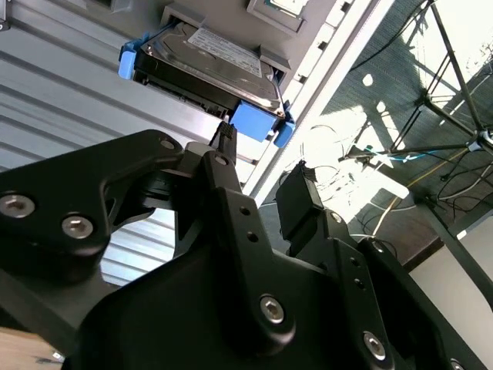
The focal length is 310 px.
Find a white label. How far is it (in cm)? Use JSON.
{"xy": [202, 38], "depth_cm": 24.9}
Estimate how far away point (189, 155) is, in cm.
11.4
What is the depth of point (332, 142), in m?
1.294
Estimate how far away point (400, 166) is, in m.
1.334
